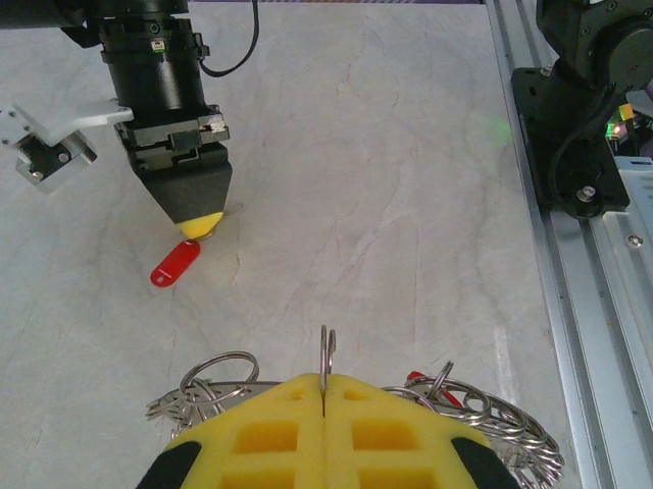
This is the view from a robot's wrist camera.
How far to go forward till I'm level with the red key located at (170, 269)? 0.21m.
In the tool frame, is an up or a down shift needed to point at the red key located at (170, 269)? Down.
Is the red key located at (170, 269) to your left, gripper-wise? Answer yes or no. Yes.
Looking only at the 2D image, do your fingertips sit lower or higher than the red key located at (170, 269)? Lower.
